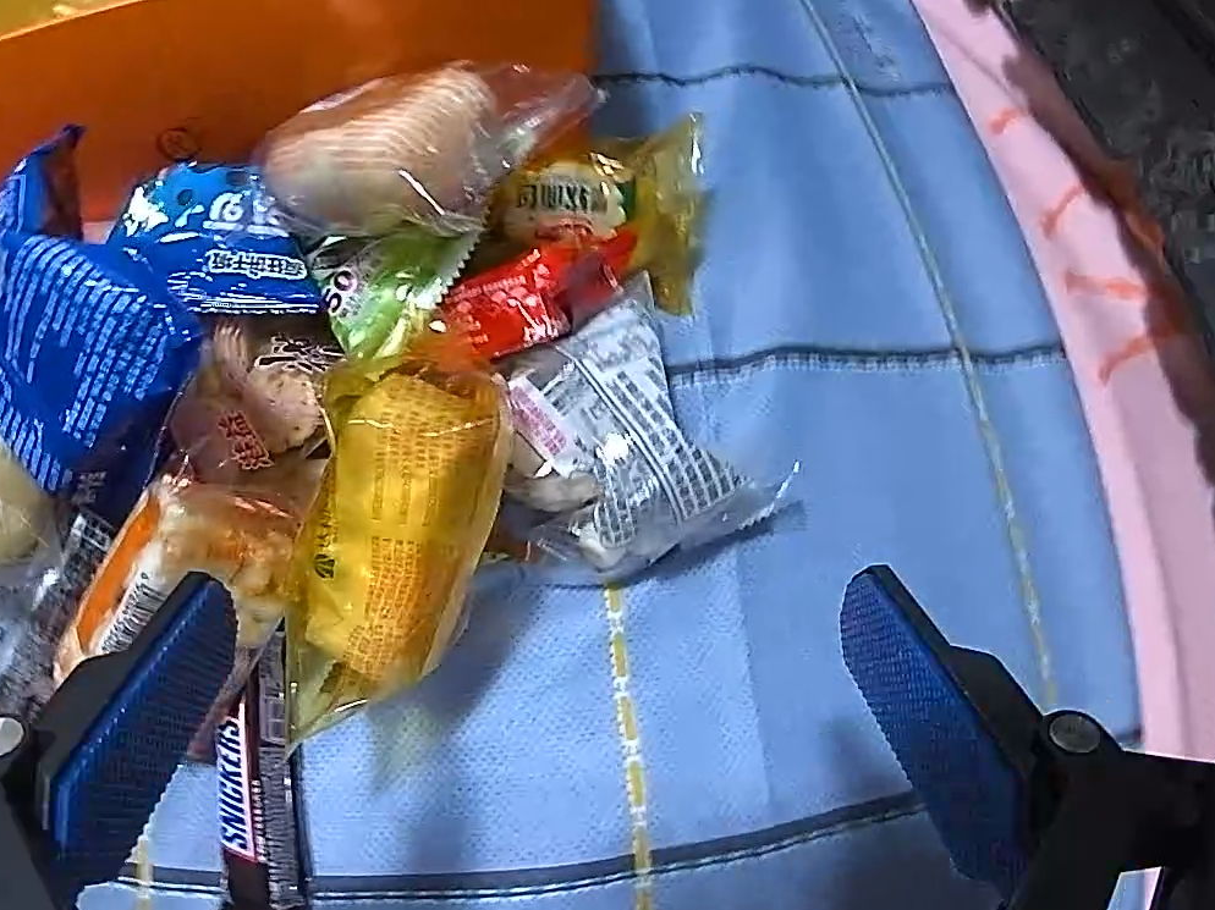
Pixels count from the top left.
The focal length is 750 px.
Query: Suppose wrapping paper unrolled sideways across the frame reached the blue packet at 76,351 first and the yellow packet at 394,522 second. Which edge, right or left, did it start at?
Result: left
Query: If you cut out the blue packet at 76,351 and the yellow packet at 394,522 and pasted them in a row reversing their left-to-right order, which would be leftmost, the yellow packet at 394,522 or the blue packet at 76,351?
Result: the yellow packet
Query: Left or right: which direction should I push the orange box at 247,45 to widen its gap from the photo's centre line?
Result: left
